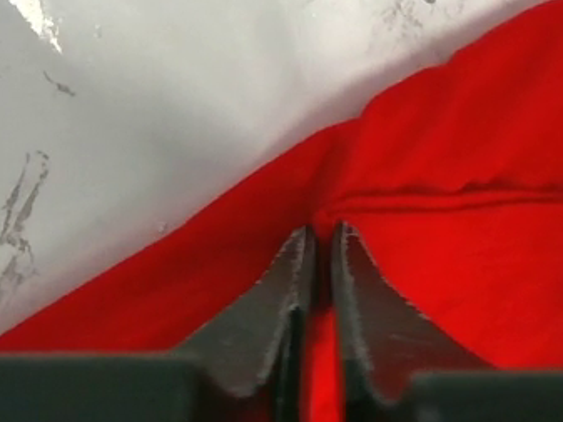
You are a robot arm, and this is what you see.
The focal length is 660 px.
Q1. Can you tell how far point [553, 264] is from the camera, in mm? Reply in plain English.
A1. 204mm, roughly.

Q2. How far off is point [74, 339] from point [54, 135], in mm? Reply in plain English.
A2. Around 40mm, point to point.

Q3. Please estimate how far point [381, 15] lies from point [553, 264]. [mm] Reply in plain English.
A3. About 104mm, straight-line.

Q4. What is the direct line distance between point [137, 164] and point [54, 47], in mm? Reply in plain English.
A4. I'd say 28mm.

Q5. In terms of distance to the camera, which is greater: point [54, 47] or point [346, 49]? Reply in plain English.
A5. Point [346, 49] is the more distant one.

